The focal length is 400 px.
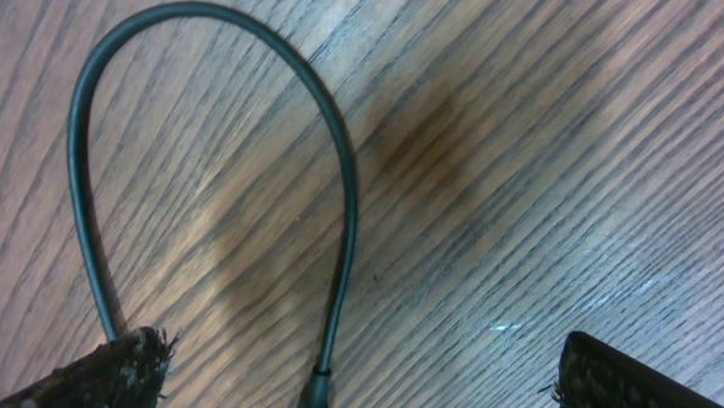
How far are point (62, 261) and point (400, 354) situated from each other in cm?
12.5

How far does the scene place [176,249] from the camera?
137 millimetres

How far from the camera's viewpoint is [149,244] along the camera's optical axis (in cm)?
13.8

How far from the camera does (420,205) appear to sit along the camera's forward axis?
0.404 ft

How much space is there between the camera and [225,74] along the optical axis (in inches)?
4.67

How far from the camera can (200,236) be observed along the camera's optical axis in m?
0.135

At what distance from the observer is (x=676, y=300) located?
123 millimetres

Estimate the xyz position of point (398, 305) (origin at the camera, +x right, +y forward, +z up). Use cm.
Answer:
(1.2, 13.4, -3.4)

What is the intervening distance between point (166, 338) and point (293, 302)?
5.2cm

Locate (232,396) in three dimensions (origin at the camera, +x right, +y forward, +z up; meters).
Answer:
(-0.050, 0.153, -0.074)

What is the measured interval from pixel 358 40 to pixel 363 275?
7.2 centimetres

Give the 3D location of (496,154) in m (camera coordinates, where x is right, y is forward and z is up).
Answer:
(0.040, 0.116, 0.014)

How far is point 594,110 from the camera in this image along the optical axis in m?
0.110

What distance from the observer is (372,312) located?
13.6cm

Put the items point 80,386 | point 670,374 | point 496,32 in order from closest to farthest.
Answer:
1. point 80,386
2. point 496,32
3. point 670,374

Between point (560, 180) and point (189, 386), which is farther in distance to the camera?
point (189, 386)

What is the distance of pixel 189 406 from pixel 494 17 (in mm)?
173

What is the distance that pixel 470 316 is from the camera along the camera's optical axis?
0.433 feet

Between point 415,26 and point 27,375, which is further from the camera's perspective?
point 27,375

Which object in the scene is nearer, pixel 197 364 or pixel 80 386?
pixel 80 386

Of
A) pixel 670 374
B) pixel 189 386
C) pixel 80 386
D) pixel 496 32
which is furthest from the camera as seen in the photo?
pixel 189 386

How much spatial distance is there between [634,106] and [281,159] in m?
0.103

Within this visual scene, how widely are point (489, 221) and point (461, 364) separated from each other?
0.053 m
